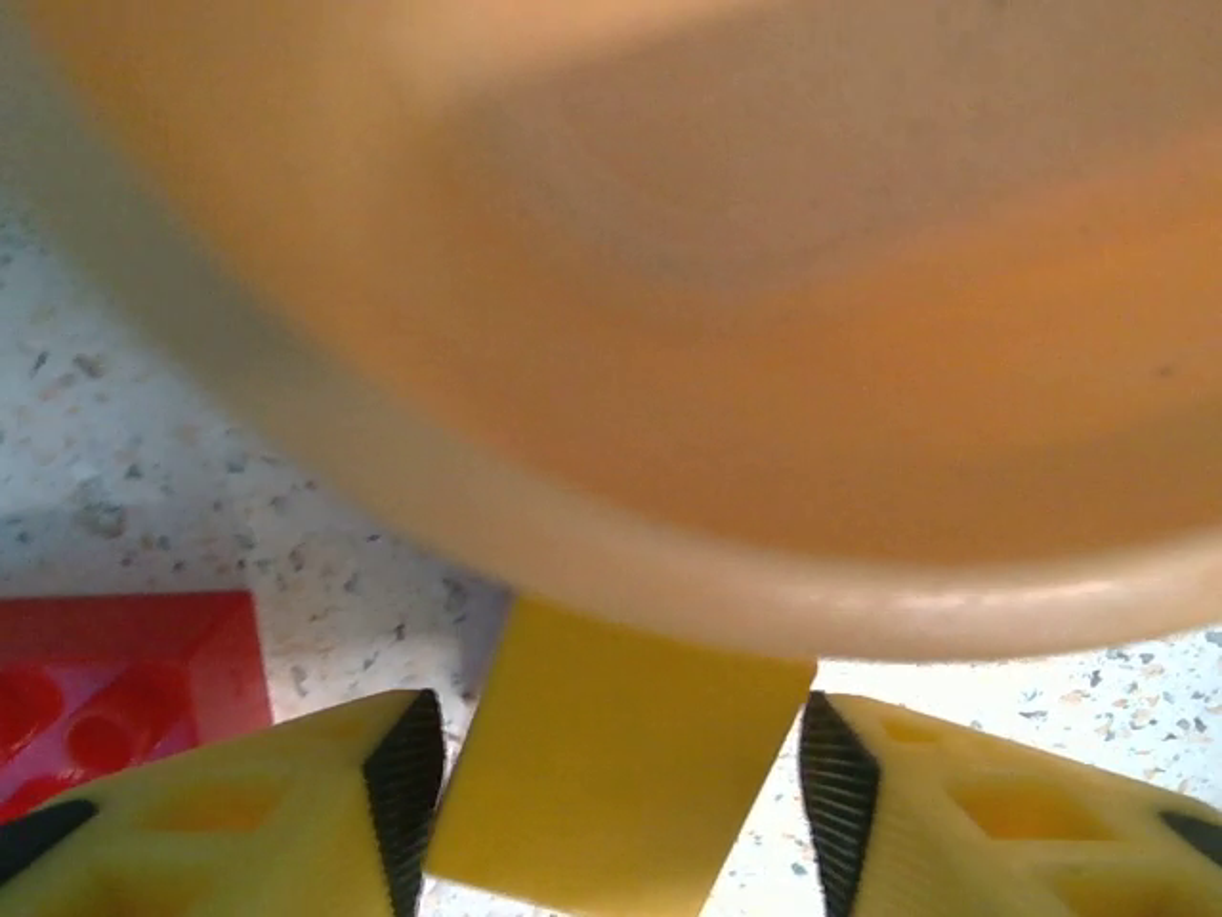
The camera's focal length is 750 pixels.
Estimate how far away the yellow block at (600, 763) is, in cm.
8.1
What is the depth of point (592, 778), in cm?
7.8
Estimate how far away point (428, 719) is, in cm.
8.9
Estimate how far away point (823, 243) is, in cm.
9.0
